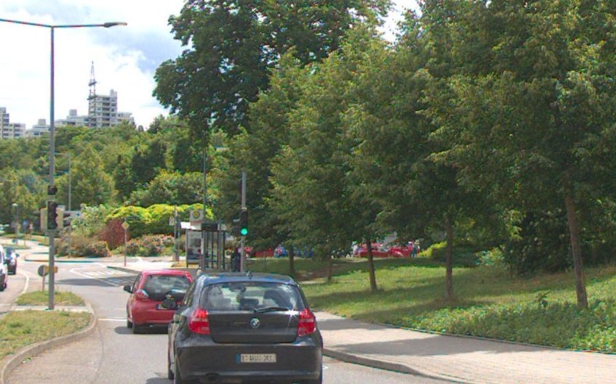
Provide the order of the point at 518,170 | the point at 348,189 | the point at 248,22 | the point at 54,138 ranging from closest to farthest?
the point at 518,170
the point at 54,138
the point at 348,189
the point at 248,22

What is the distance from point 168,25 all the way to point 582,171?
46.8m

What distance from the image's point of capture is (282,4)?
219 ft

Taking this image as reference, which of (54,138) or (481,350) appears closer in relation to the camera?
(481,350)

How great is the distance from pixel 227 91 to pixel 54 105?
31.9 meters

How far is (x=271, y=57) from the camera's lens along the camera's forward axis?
73725 millimetres

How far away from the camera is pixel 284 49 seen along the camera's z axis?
66.0 meters

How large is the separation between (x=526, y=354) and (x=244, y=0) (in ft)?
164

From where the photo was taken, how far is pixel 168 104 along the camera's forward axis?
69.3 meters

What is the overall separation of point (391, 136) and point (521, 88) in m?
8.83

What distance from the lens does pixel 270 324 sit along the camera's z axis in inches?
504

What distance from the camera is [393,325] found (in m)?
28.5

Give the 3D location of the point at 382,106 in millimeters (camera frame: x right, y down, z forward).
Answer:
(2052, -2235, 32225)

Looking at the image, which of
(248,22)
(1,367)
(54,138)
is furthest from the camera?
(248,22)

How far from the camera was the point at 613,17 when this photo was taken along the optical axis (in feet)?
80.4

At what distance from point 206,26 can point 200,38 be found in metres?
0.72

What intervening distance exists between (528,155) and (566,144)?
3.19 feet

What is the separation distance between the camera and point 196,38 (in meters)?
65.4

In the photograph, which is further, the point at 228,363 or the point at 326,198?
the point at 326,198

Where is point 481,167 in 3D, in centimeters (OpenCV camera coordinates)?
(446, -60, 2997)

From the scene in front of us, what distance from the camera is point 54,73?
36.4m

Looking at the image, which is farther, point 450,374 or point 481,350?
point 481,350

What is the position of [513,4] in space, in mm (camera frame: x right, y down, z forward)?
(3965, -3456, 22548)
